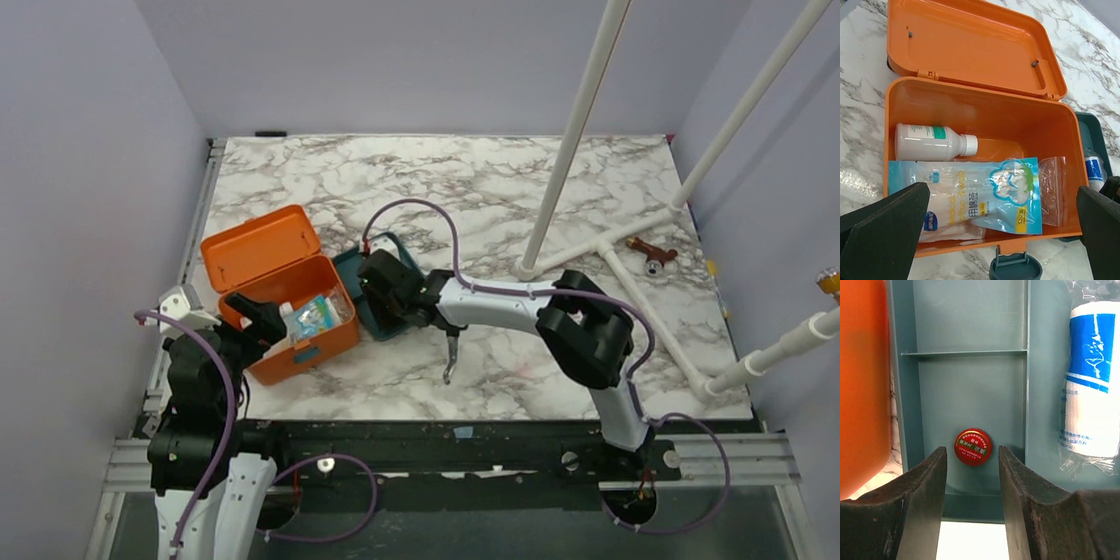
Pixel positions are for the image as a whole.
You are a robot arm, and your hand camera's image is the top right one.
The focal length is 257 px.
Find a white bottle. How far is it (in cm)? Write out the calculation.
Location: (931, 141)
Opposite edges: (894, 141), (978, 144)
Apparent span = sqrt((978 - 894)^2 + (144 - 141)^2) = 84 px
True span: about 10.2 cm
Depth = focal length * true span / apparent span = 257 * 10.2 / 84 = 31.2 cm
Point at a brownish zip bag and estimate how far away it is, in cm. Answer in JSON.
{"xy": [1052, 196], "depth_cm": 32.6}
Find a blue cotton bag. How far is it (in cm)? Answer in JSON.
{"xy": [976, 199], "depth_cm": 28.9}
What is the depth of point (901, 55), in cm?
25.0
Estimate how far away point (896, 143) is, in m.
0.298
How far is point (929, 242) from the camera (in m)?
0.299
